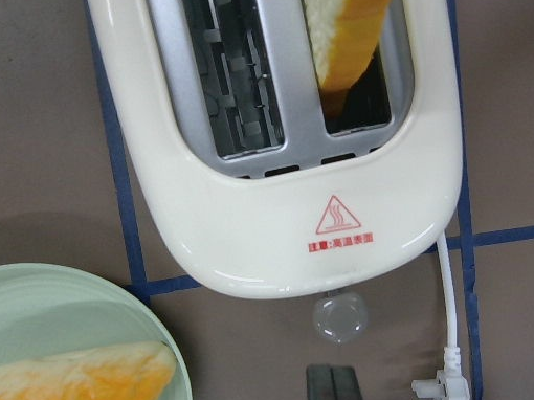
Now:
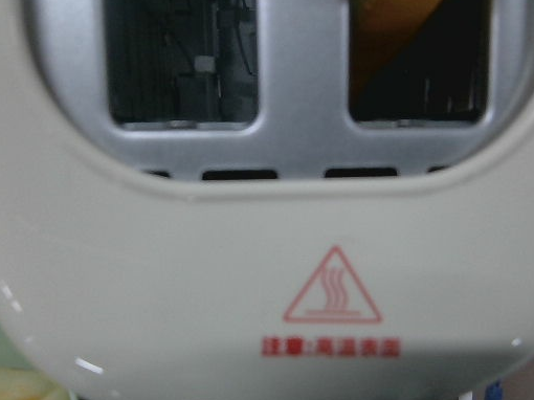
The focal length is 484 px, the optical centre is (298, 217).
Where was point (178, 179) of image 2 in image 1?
[254, 178]
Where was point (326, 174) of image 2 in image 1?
[322, 162]
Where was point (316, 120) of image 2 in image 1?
[312, 137]
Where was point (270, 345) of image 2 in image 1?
[312, 246]
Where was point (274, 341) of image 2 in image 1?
[314, 245]
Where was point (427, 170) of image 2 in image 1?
[369, 150]
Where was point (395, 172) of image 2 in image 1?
[354, 155]
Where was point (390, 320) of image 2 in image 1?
[365, 225]
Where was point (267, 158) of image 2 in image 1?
[293, 160]
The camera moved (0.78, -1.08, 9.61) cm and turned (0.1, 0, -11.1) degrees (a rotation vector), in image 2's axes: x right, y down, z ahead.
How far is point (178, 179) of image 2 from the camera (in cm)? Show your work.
In image 1: (254, 178)
Lens distortion: small
With the camera's turn undone = (254, 178) rotated by (-0.1, 0, 11.1) degrees = (262, 171)
Parallax in x = 262 − 178 = 84 px
Pixels from centre = 262 − 298 = -36 px
Depth = (focal length × move right − pixels from centre × move ahead) / parallax = (484 × 0.78 − (-36) × 9.61) / 84 = (377.52 − (-345.96)) / 84 = 723.48 / 84 = 8.6 cm
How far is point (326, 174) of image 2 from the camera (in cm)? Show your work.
In image 1: (322, 162)
Lens distortion: small
With the camera's turn undone = (322, 162) rotated by (-0.1, 0, 11.1) degrees = (332, 168)
Parallax in x = 332 − 326 = 6 px, too small to triangulate
Estimated depth ≈ 9.0 cm
